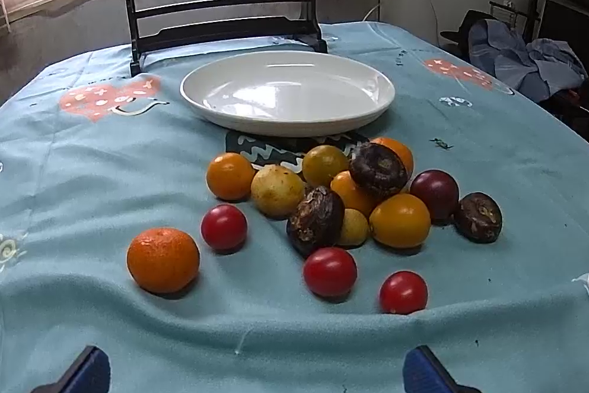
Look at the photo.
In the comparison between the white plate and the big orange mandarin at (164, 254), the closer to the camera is the big orange mandarin.
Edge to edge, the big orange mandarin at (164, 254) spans 0.044 meters.
